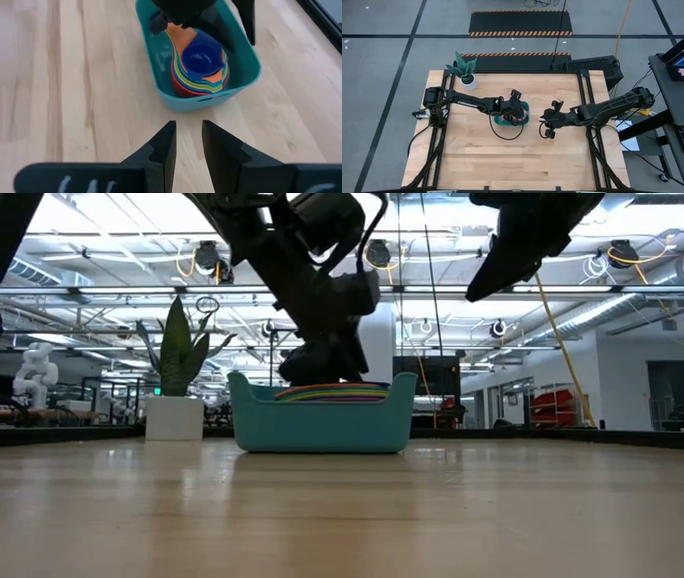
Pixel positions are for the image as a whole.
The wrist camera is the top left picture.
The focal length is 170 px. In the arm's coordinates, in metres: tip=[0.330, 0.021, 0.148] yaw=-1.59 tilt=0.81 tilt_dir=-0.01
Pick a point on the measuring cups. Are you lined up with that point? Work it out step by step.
Measuring cups: at (200, 59)
Where the gripper would land, going straight down: (180, 156)
Offset right in the image ~ 0.029 m
Offset up in the image ~ 0.119 m
Image right, in the arm's axes = (cos(yaw), sin(yaw)) = (cos(-1.59), sin(-1.59)) = (-0.019, -1.000)
Image up, in the arm's axes = (-sin(yaw), cos(yaw)) = (1.000, -0.019)
Move = offset right * image right + offset up * image up = 0.029 * (-0.019, -1.000) + 0.119 * (1.000, -0.019) = (0.118, -0.031) m
Goal = tip + move = (0.330, 0.021) + (0.118, -0.031) = (0.448, -0.010) m
Length of the move = sqrt(0.118**2 + (-0.031)**2) = 0.122 m
Lined up (within 0.02 m)? 0.122 >= 0.02, so no
